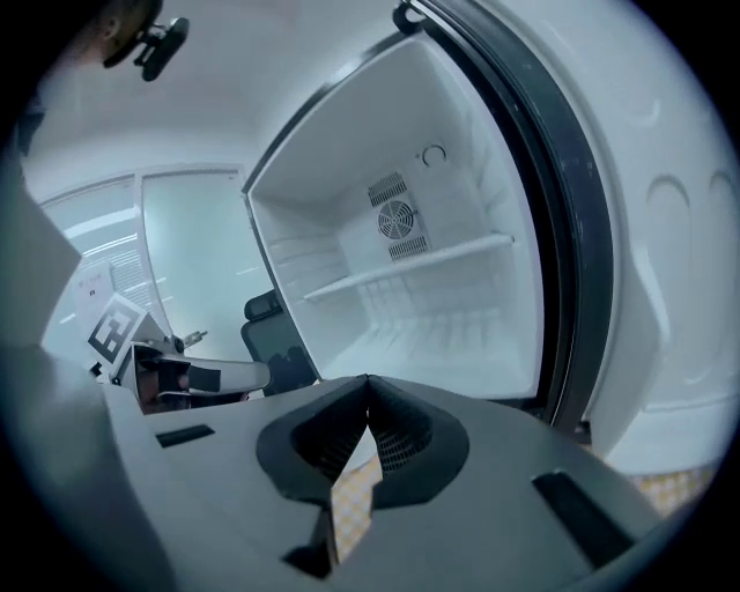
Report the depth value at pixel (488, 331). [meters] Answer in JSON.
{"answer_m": 0.277}
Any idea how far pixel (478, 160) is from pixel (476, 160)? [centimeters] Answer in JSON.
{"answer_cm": 0.6}
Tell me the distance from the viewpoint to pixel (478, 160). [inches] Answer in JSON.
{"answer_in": 6.3}
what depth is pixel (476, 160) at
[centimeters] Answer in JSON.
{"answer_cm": 16.5}
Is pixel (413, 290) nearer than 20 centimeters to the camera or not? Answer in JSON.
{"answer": false}
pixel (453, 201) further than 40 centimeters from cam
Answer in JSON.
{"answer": false}
